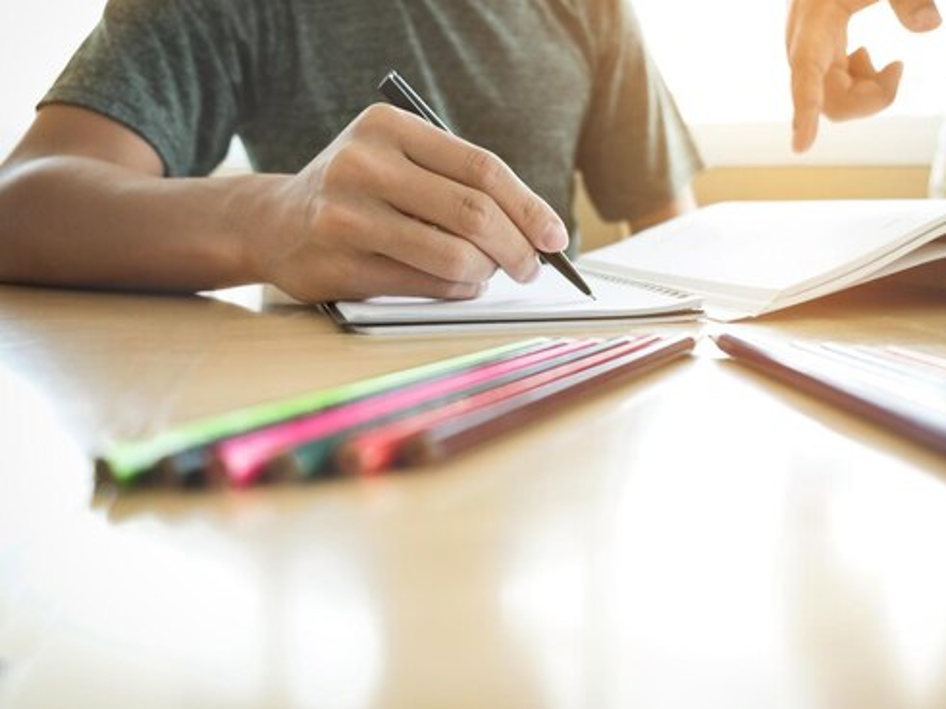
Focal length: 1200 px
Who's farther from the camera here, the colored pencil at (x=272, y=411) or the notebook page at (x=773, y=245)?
the notebook page
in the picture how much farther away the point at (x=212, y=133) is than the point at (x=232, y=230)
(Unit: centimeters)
37.5cm
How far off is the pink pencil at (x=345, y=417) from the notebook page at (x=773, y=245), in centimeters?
41.0cm
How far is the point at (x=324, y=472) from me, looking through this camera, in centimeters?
31.8cm
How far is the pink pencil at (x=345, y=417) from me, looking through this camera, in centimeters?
33.6cm
